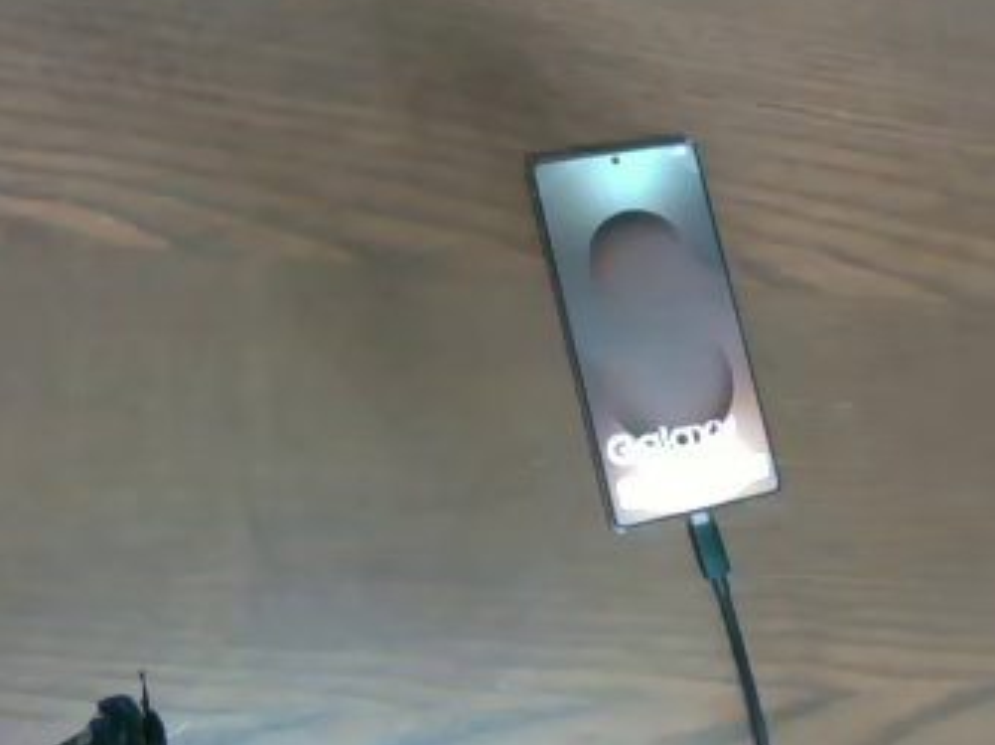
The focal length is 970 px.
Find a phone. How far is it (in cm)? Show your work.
Location: (630, 233)
Edges: (610, 151), (696, 510)
Apparent span = √((696 − 610)² + (510 − 151)²) = 369 px
Real span ≈ 16.1 cm
Depth = focal length × real span ÷ apparent span = 970 × 16.1 ÷ 369 = 42.3 cm
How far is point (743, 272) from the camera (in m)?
0.441
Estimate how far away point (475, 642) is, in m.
0.389
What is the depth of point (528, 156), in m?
0.425
